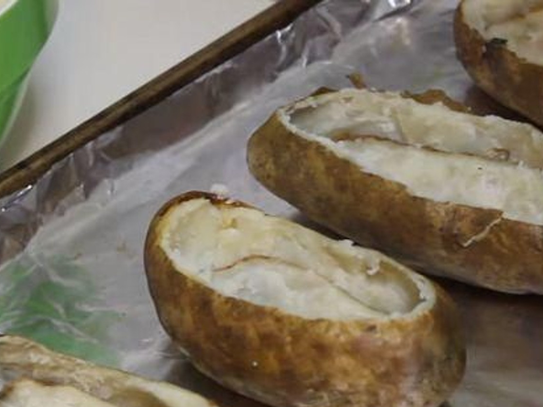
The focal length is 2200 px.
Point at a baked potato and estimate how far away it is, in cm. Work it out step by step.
Location: (302, 314)
Edge pixels: (145, 247), (456, 385)
Span in pixels = sqrt((456 - 145)^2 + (385 - 247)^2) = 340 px
Real span ≈ 11.1 cm
Depth = focal length * real span / span in pixels = 2200 * 11.1 / 340 = 71.8 cm
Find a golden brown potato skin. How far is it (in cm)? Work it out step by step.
Location: (310, 350)
Edge pixels: (156, 304), (453, 388)
Span in pixels = sqrt((453 - 156)^2 + (388 - 304)^2) = 309 px
Real span ≈ 9.9 cm
Depth = focal length * real span / span in pixels = 2200 * 9.9 / 309 = 70.5 cm
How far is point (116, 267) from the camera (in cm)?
80.4
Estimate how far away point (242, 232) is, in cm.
75.0
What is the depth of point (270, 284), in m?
0.730
